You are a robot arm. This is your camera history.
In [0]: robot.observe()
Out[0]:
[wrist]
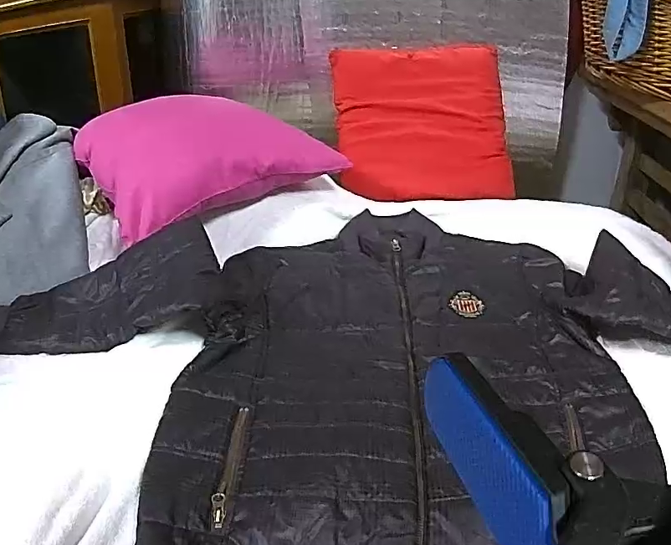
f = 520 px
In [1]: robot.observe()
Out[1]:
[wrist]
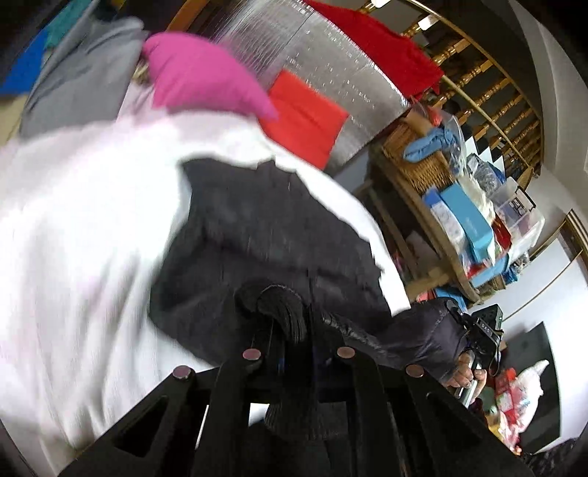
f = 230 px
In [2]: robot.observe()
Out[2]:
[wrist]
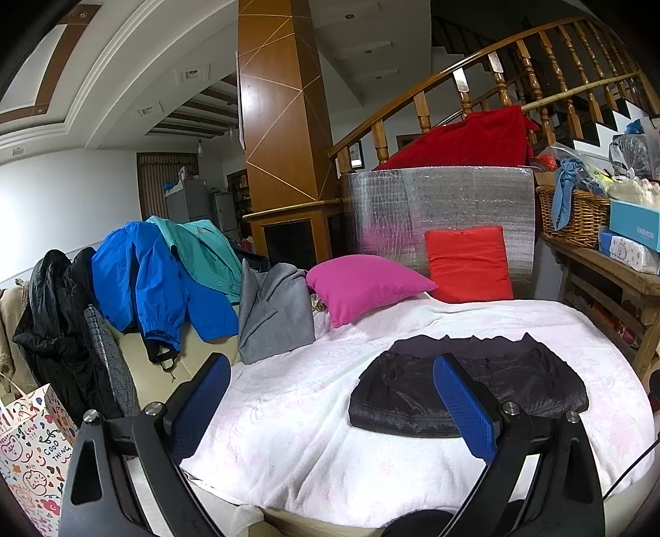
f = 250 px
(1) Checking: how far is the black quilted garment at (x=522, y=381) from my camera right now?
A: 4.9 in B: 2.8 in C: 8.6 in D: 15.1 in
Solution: D
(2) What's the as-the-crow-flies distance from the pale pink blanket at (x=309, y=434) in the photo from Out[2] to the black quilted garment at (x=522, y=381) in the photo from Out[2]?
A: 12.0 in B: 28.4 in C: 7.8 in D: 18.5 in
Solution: D
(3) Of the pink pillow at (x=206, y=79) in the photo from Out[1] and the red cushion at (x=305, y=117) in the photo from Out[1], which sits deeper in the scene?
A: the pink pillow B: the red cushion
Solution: B
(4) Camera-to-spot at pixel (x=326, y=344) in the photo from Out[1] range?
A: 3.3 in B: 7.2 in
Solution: A
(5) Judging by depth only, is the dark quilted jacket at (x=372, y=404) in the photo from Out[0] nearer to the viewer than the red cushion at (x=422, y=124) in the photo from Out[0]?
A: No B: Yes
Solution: B
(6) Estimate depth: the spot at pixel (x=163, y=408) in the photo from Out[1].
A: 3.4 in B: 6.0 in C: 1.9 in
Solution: C
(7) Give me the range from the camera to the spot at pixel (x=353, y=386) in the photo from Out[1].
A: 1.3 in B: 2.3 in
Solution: B
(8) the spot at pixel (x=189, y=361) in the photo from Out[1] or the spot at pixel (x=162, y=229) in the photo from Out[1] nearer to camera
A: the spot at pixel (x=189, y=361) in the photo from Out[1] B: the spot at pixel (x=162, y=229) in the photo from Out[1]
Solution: A
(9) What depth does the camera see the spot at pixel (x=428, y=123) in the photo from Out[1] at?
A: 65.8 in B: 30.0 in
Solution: B
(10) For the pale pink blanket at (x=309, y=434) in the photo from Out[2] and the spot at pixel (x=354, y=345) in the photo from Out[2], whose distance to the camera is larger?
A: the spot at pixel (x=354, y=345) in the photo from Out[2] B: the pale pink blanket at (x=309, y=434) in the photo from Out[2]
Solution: A
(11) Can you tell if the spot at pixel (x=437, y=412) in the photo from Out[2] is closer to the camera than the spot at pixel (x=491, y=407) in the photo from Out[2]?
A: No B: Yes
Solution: A
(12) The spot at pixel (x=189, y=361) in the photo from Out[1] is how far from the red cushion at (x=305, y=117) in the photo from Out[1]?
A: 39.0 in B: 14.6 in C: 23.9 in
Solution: A
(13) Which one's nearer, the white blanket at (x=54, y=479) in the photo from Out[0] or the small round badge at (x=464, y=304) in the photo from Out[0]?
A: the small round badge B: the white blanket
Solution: B
